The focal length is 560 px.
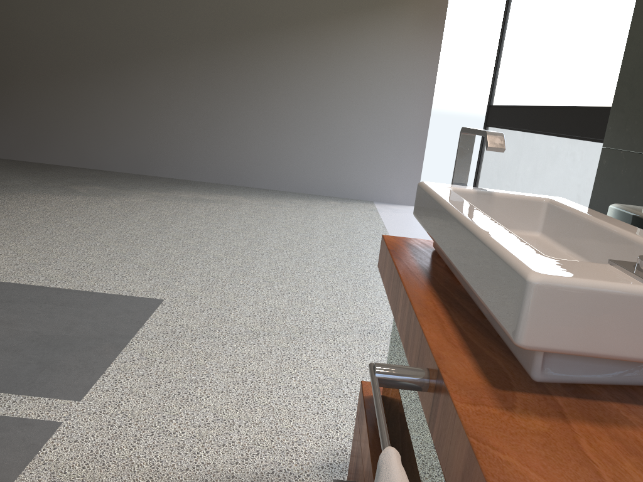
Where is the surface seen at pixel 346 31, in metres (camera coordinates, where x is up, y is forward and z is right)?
(2.15, 5.86, 0.27)

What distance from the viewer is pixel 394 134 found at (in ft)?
20.0

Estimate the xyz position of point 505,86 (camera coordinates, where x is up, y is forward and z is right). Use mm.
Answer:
(1146, 4276, 1415)

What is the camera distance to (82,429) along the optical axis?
1.63 meters

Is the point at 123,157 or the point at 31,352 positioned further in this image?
the point at 123,157

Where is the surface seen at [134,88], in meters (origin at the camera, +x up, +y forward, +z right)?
(1.59, 6.02, -2.02)

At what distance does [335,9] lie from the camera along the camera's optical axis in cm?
582

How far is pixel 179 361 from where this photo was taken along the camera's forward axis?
2.10 metres

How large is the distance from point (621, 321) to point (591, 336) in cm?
4

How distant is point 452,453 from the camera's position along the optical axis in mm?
590

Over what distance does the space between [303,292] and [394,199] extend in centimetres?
346

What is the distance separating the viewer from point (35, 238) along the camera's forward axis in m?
3.42

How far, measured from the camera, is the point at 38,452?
152 centimetres

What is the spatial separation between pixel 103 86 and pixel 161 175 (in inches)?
43.8

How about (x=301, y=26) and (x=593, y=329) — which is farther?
(x=301, y=26)

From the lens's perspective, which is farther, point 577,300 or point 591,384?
point 591,384

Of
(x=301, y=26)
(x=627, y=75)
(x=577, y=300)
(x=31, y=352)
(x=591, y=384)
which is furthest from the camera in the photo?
(x=301, y=26)

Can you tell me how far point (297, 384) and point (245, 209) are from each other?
3145 mm

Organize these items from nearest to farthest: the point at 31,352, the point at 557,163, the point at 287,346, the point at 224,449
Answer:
the point at 224,449 → the point at 31,352 → the point at 287,346 → the point at 557,163

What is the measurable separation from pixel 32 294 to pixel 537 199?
2.27 metres

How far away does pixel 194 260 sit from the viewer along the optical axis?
132 inches

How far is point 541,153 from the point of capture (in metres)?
3.72

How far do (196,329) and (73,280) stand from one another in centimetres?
84
